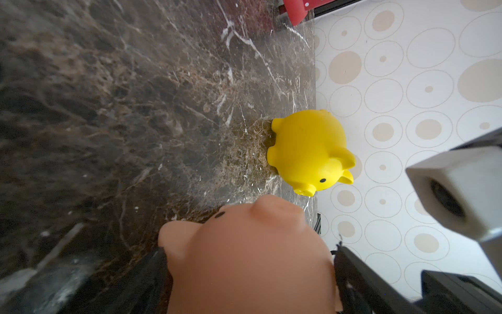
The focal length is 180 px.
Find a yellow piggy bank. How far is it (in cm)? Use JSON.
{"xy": [309, 155], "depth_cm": 22.1}
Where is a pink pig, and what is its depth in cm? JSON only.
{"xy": [251, 262], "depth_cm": 7.7}
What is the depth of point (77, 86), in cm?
8.0
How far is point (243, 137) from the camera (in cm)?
20.3
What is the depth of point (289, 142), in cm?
23.9
